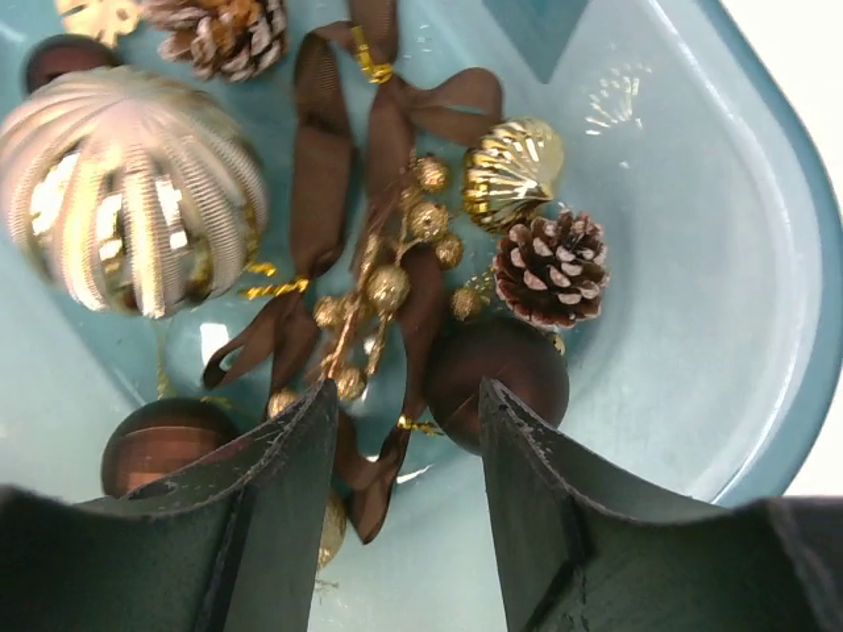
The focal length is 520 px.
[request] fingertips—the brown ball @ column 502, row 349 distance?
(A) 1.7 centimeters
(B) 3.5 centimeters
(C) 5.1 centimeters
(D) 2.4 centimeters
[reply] B
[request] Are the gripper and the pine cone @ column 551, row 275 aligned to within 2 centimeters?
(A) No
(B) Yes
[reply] A
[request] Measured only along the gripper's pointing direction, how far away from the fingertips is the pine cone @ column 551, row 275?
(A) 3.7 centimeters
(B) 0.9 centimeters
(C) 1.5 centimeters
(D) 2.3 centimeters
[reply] A
